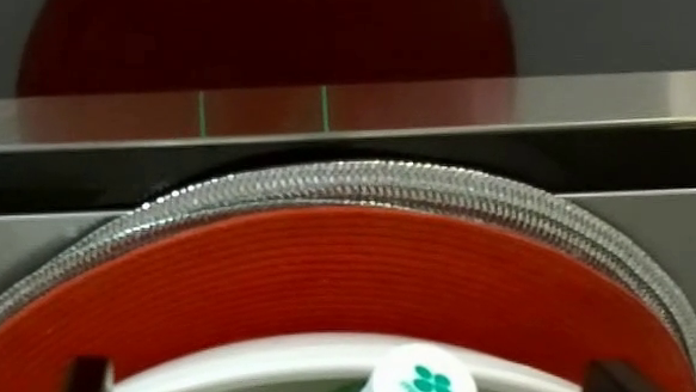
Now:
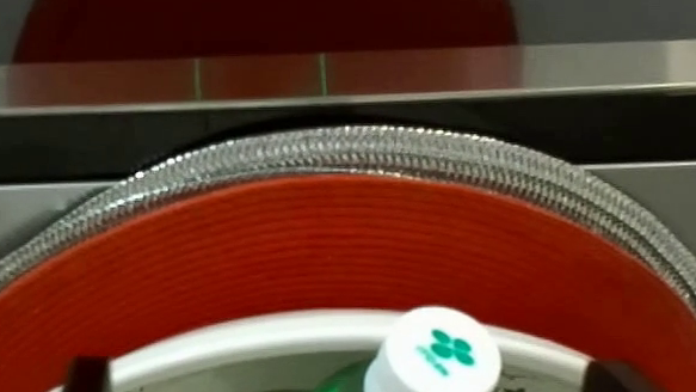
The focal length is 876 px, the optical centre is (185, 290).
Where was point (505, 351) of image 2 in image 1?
[483, 381]
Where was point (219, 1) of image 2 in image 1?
[220, 28]
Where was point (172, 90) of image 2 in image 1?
[176, 125]
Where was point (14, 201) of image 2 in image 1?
[28, 229]
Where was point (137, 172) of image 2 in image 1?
[144, 203]
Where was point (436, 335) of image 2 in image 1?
[418, 370]
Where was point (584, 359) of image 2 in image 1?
[559, 382]
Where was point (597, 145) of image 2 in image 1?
[584, 174]
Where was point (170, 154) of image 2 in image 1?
[174, 186]
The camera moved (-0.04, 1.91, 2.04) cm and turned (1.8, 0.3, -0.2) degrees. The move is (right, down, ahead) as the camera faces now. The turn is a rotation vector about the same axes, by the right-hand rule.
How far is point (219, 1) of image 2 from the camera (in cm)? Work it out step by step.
In image 1: (220, 28)
Lens distortion: small
Without the rotation = (220, 28) rotated by (-1.8, -0.3, 0.2) degrees = (216, 58)
Parallax in y = 58 - 1 = 57 px
Pixels from centre = 58 - 290 = -232 px
Depth = (focal length * move down - pixels from centre * move ahead) / parallax = (876 * 1.91 - (-232) * 2.04) / 57 = (1673.16 - (-473.28)) / 57 = 2146.44 / 57 = 37.7 cm
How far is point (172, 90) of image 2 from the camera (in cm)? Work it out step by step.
In image 1: (176, 125)
Lens distortion: small
Without the rotation = (176, 125) rotated by (-1.8, -0.3, 0.2) degrees = (172, 153)
Parallax in y = 153 - 90 = 63 px
Pixels from centre = 153 - 290 = -137 px
Depth = (focal length * move down - pixels from centre * move ahead) / parallax = (876 * 1.91 - (-137) * 2.04) / 63 = (1673.16 - (-279.48)) / 63 = 1952.64 / 63 = 31.0 cm
